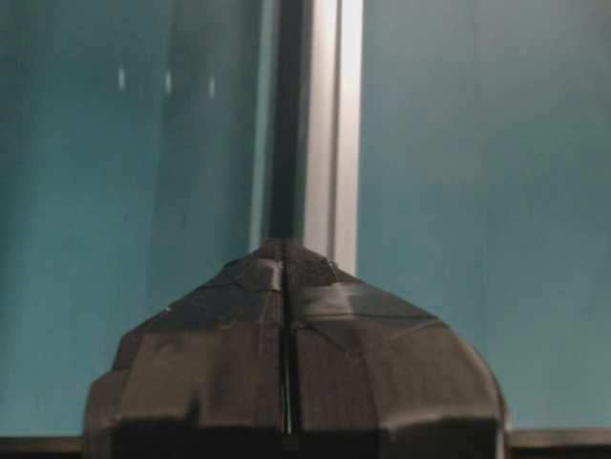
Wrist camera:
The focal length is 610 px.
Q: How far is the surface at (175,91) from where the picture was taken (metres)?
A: about 0.408 metres
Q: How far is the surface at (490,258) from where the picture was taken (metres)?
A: about 0.411 metres
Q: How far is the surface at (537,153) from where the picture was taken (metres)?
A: about 0.429 metres
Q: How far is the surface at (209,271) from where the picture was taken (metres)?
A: about 0.388 metres
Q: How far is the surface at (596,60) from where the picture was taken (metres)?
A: about 0.450 metres
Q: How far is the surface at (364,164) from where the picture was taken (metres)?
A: about 0.414 metres
